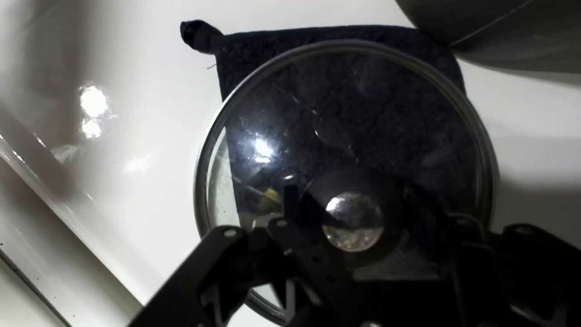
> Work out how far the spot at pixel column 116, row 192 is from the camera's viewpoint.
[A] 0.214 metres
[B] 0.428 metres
[A]
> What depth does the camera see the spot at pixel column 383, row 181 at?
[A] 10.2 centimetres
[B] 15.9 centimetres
[B]
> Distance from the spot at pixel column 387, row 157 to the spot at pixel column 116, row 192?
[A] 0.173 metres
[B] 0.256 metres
[A]
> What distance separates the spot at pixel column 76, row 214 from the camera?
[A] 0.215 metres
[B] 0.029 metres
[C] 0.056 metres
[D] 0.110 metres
[A]
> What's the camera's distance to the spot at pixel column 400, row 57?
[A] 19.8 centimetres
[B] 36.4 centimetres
[A]
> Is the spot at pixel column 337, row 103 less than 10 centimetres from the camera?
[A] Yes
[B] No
[B]
